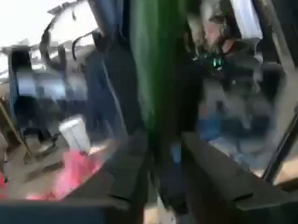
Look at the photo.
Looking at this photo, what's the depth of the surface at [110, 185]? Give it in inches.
Looks like 2.6 inches.

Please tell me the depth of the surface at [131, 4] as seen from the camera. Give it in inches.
Somewhere near 8.7 inches.

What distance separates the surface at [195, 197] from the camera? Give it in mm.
I'd say 88 millimetres.

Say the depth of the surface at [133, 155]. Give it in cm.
I'd estimate 8.2 centimetres.

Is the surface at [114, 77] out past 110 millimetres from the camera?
Yes

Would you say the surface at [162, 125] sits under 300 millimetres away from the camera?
Yes

